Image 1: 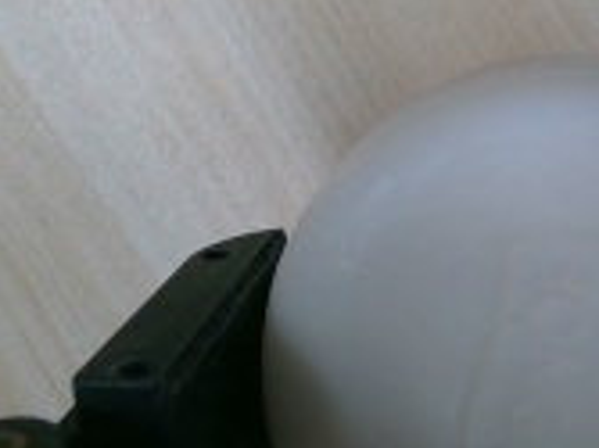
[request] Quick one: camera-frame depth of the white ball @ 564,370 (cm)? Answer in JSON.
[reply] {"value_cm": 6.8}
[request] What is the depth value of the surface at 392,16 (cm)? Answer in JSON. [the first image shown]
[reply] {"value_cm": 12.7}
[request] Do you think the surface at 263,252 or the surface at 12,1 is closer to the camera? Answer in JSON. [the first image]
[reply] {"value": "surface at 263,252"}
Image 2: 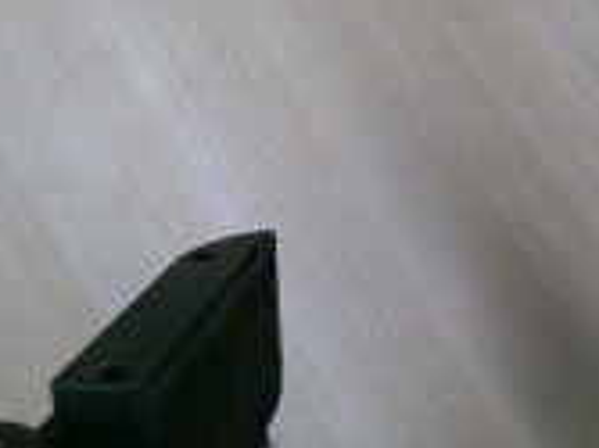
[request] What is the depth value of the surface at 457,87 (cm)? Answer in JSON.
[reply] {"value_cm": 14.8}
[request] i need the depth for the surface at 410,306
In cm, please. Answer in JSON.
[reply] {"value_cm": 15.1}
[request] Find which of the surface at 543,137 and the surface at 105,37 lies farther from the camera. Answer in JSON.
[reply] {"value": "surface at 105,37"}
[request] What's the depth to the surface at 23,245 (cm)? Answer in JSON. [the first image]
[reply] {"value_cm": 14.8}
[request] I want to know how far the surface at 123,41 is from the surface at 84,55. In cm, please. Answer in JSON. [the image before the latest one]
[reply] {"value_cm": 0.7}
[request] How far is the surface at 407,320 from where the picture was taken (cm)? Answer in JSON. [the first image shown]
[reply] {"value_cm": 7.2}
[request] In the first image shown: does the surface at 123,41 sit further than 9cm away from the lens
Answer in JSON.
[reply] {"value": true}
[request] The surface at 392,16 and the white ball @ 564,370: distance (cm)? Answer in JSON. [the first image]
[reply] {"value_cm": 7.7}
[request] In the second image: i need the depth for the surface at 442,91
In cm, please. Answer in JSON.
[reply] {"value_cm": 14.8}
